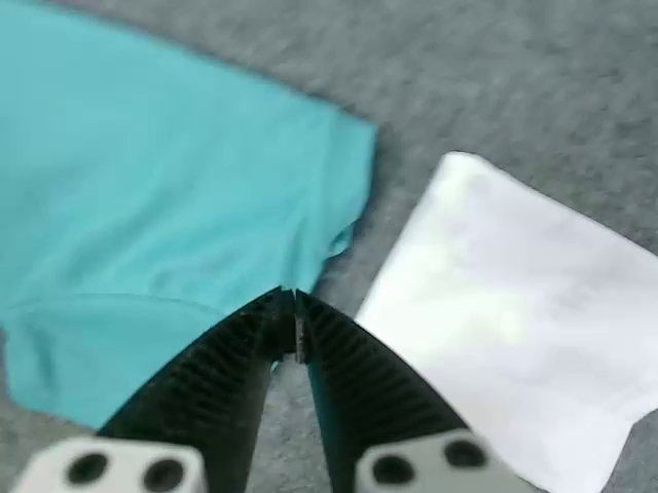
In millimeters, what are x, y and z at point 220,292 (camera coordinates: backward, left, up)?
(-237, 52, -26)

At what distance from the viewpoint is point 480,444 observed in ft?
0.254

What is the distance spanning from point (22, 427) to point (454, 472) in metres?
0.263

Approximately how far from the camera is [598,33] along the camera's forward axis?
21.8cm

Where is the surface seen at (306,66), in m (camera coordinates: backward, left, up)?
(-0.213, 0.007, 0.080)

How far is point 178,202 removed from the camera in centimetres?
22.5

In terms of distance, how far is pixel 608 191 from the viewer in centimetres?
23.8

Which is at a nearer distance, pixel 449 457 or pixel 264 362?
pixel 449 457

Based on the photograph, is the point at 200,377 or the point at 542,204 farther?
the point at 542,204

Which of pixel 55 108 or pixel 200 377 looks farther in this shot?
pixel 55 108

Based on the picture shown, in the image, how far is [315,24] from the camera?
0.209 meters

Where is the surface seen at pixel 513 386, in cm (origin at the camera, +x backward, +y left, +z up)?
(-23.8, -9.7, -7.4)

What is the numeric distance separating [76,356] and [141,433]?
189mm

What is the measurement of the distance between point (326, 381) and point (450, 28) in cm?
18.0

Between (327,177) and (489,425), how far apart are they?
0.150m

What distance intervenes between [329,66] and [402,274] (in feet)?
0.339

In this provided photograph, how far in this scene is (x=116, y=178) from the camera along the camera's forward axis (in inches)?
8.69

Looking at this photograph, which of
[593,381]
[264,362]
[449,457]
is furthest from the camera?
[593,381]

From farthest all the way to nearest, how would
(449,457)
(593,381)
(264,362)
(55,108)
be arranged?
(593,381) > (55,108) > (264,362) > (449,457)

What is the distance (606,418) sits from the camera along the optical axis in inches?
9.52

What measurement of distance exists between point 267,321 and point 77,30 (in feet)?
0.560

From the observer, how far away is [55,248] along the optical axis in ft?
0.746

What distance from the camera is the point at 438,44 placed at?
0.705 feet
